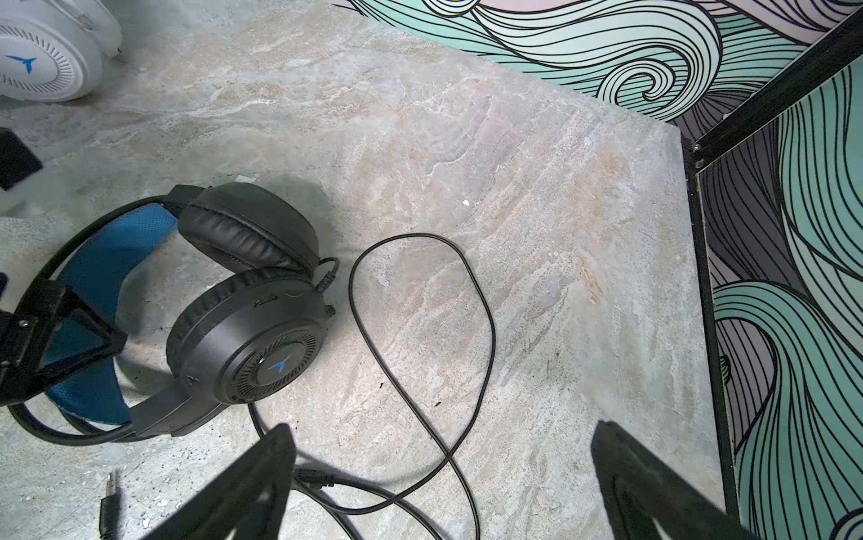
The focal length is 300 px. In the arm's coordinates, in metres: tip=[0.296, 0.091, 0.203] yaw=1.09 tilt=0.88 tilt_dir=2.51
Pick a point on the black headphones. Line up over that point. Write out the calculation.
Black headphones: pixel (247, 336)
Going straight down, the gripper lands at: (400, 415)
Error right in the image ≈ -0.100 m
Error up in the image ≈ 0.045 m
Image right, in the arm's axes = (cos(yaw), sin(yaw)) = (cos(1.09), sin(1.09)) = (0.462, 0.887)
Image up, in the arm's axes = (-sin(yaw), cos(yaw)) = (-0.887, 0.462)
Move = error right × image right + error up × image up = -0.100 × (0.462, 0.887) + 0.045 × (-0.887, 0.462) = (-0.086, -0.068) m
Target = tip + move = (0.296, 0.091) + (-0.086, -0.068) = (0.210, 0.023) m
Distance to move = √((-0.086)² + (-0.068)²) = 0.110 m
Lined up to begin with (within 0.02 m)? 0.110 ≥ 0.02, so no
